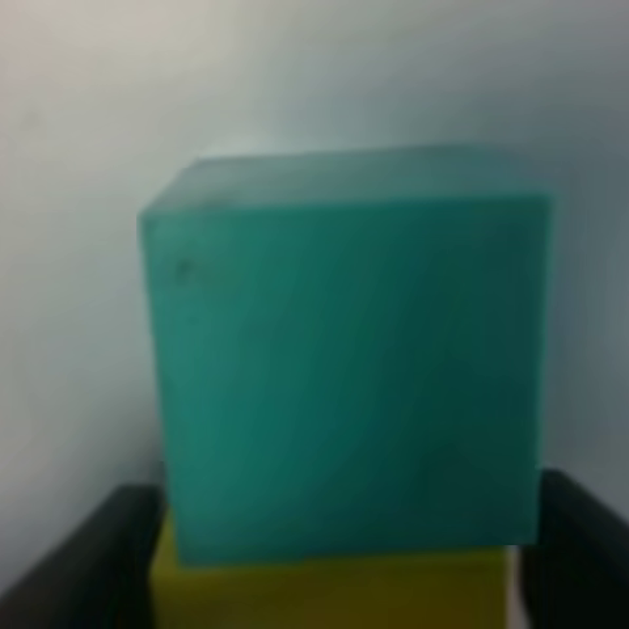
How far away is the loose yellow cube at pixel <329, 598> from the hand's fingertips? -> 2.3cm
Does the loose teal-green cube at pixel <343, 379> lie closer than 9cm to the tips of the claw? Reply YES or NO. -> YES
